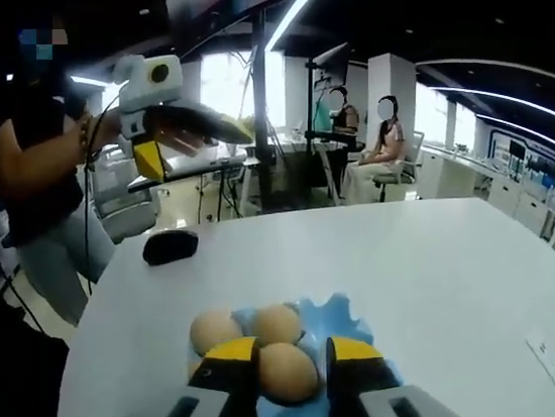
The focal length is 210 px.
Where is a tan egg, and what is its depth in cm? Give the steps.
Location: (275, 323)
Opposite edges: (252, 327), (300, 322)
Size in the image = sqrt((300 - 252)^2 + (327 - 322)^2) = 48 px
Actual size ≈ 3.7 cm
Distance from the camera = focal length * actual size / size in the image = 210 * 3.7 / 48 = 16.2 cm
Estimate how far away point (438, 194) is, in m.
2.36
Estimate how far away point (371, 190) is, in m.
1.89
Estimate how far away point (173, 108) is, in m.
0.18
